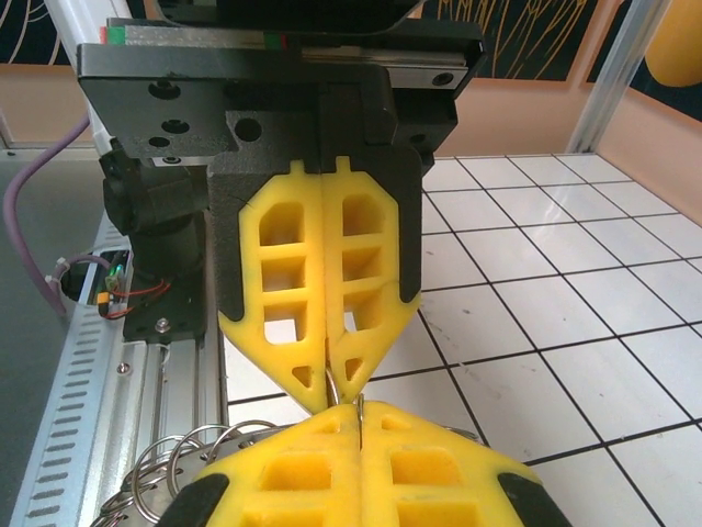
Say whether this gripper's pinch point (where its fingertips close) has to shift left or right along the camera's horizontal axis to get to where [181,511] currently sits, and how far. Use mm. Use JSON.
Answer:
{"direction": "left", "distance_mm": 24}

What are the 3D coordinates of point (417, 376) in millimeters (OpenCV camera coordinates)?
(60, 97, 392)

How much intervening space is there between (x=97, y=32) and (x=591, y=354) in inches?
20.40

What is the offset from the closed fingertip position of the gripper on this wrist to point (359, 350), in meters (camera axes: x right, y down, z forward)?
(0.000, -0.013, 0.019)

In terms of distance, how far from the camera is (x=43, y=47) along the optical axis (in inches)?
22.44

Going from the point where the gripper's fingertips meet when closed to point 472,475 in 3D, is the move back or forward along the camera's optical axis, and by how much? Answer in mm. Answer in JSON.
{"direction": "back", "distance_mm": 31}

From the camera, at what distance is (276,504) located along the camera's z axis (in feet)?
0.190

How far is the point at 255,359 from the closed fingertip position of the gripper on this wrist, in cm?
3.1

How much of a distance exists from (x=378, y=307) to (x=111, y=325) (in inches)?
14.43

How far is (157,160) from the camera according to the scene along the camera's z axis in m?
0.130

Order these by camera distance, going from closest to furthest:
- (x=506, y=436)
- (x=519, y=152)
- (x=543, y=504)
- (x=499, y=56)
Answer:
(x=543, y=504), (x=506, y=436), (x=499, y=56), (x=519, y=152)

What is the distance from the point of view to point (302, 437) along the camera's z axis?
0.075m

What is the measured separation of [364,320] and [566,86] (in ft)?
2.815

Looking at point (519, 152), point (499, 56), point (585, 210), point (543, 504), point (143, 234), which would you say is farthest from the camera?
point (519, 152)

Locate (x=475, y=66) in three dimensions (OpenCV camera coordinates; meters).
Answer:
(0.035, -0.057, 0.122)

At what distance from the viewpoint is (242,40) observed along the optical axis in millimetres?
104

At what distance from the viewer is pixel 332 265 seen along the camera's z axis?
4.24 inches

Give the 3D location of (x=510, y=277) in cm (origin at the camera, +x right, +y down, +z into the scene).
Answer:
(18.9, 1.1, 51.2)

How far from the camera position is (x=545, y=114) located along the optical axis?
0.823 meters

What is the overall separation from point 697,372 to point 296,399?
48.5 cm

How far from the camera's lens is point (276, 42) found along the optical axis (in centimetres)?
10.6

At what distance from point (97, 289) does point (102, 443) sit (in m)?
0.174

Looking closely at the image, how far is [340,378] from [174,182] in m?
0.308

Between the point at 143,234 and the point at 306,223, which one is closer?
the point at 306,223

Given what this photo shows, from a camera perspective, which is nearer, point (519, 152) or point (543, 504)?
point (543, 504)

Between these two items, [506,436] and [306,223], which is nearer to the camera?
[306,223]

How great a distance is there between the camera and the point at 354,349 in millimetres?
112
